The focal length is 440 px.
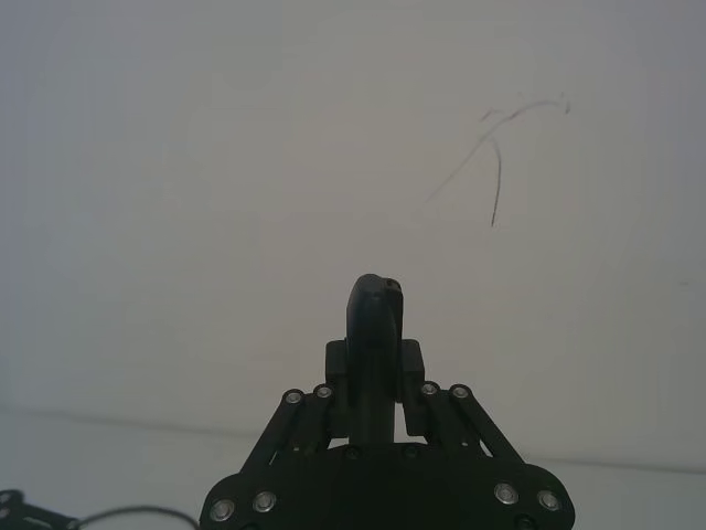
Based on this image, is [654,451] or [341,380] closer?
[341,380]

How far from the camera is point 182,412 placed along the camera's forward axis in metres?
0.48

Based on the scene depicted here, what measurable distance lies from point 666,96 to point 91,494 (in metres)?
0.63

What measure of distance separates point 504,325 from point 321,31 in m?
0.33

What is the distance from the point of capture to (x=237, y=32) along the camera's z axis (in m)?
0.39

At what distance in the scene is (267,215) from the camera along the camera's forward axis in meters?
0.43

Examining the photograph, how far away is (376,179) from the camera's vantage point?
41.0 centimetres

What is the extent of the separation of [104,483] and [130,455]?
0.116ft

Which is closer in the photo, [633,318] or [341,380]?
[341,380]

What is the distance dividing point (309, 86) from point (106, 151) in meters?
0.21

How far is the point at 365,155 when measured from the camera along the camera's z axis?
1.330ft

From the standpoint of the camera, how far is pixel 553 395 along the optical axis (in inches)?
17.66

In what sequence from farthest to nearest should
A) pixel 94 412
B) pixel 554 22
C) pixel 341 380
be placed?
1. pixel 94 412
2. pixel 554 22
3. pixel 341 380

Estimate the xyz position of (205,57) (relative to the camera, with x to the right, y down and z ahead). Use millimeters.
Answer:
(-138, -192, 398)

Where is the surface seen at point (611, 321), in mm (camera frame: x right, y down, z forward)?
(254, 56, 426)

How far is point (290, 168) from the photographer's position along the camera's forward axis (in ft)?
1.36

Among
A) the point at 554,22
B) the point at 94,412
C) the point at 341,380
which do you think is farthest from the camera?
the point at 94,412

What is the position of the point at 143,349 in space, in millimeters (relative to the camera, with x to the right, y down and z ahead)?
(-230, 92, 470)

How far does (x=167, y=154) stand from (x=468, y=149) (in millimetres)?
288

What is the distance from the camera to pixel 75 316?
46.8cm

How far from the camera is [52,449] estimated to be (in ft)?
1.45

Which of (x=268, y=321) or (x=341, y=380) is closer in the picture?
(x=341, y=380)

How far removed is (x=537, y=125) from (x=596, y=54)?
0.243ft
